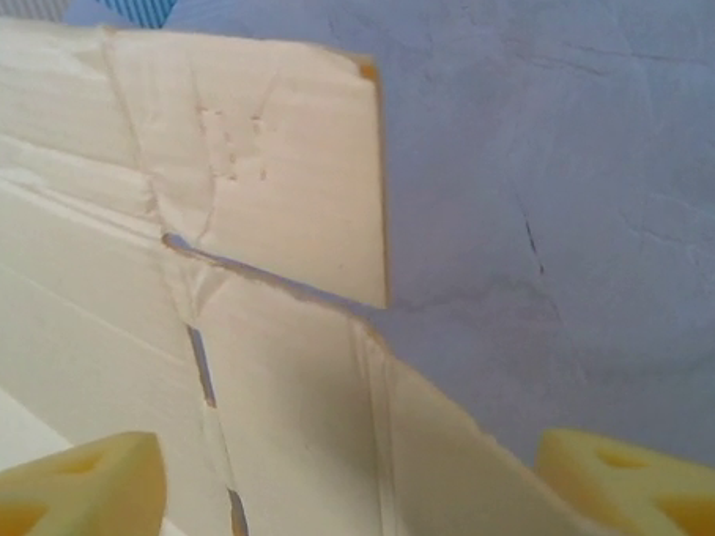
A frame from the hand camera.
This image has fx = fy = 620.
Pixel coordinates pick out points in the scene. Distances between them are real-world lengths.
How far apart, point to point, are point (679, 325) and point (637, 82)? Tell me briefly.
About 69 mm, straight-line.

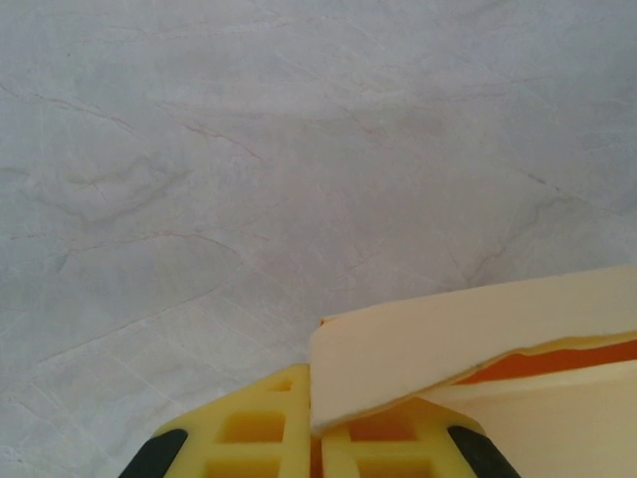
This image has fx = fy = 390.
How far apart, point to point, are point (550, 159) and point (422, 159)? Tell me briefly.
About 67 mm, straight-line.

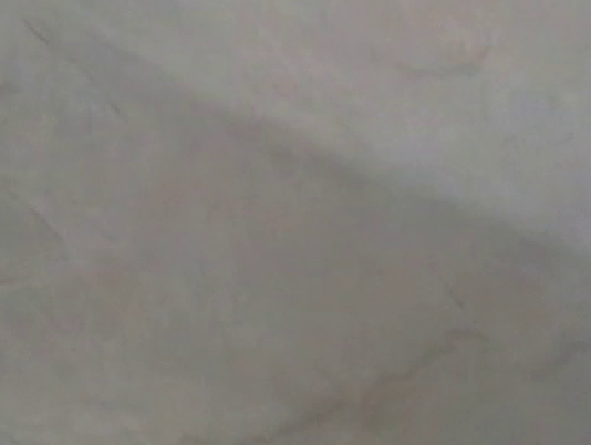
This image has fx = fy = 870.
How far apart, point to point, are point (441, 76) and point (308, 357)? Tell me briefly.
About 164 mm, straight-line.

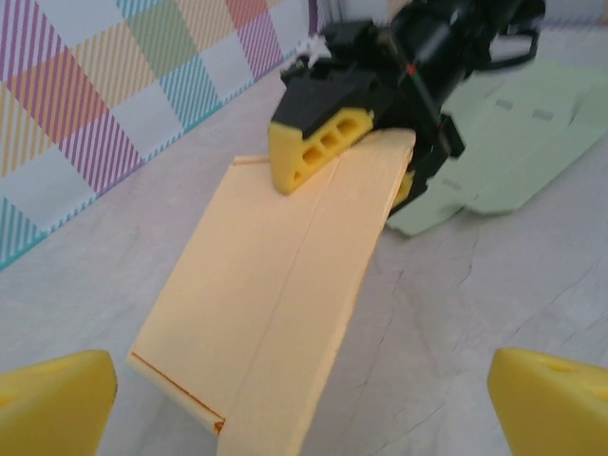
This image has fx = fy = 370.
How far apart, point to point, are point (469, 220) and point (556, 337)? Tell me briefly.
About 118 mm, straight-line.

